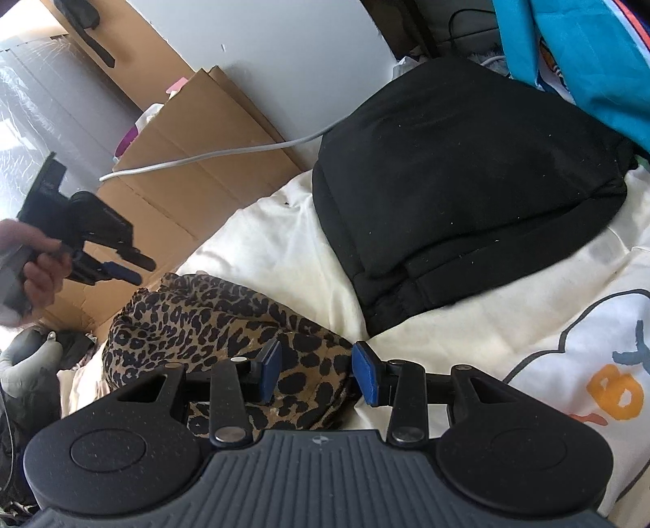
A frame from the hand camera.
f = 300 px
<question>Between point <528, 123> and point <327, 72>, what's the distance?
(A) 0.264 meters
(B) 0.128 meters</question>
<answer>A</answer>
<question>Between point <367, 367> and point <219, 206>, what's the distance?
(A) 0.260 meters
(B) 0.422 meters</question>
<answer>B</answer>
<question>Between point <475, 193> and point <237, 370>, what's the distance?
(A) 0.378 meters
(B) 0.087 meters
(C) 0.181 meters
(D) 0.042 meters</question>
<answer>C</answer>
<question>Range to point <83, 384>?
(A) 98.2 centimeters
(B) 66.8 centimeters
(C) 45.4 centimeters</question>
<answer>C</answer>
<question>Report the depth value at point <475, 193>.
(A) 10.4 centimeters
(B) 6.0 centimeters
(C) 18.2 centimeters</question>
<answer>C</answer>
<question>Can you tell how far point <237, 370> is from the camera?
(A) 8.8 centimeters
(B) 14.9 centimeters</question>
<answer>A</answer>
